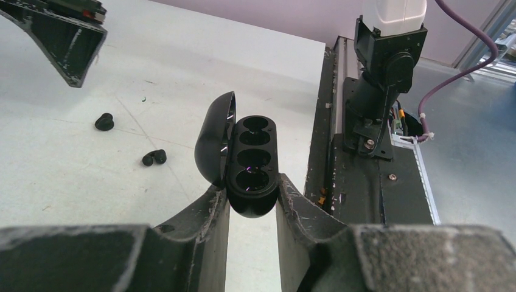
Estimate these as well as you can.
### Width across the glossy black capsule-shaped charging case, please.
Approximately 1.6 inches.

